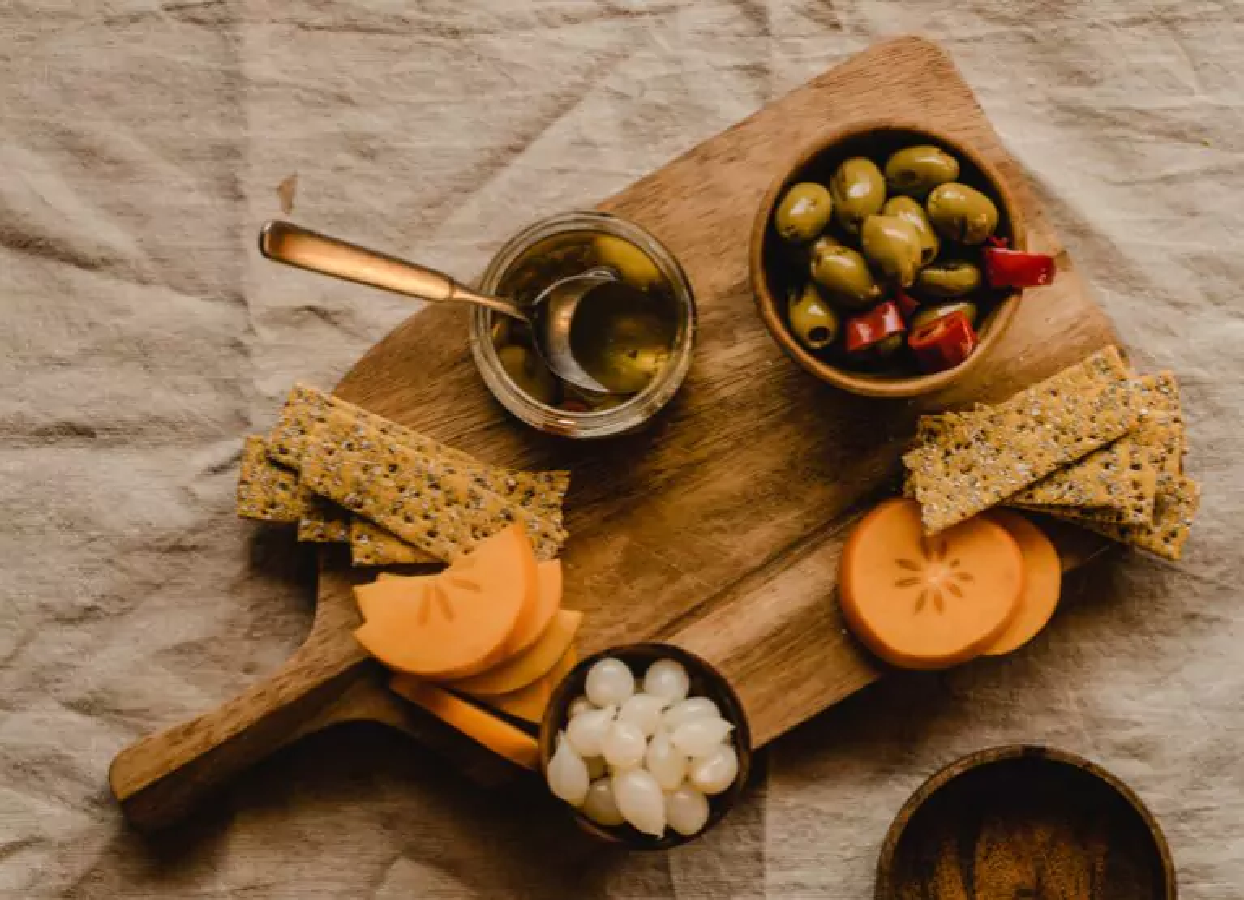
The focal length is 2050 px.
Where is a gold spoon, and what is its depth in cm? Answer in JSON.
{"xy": [552, 317], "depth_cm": 72.3}
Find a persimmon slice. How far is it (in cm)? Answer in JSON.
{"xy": [454, 612], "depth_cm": 69.9}
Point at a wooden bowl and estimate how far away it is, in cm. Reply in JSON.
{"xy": [785, 266], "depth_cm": 70.4}
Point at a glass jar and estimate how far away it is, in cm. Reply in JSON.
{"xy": [594, 417], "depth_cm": 70.4}
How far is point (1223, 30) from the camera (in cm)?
77.8
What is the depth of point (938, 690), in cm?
76.1
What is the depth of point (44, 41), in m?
0.78
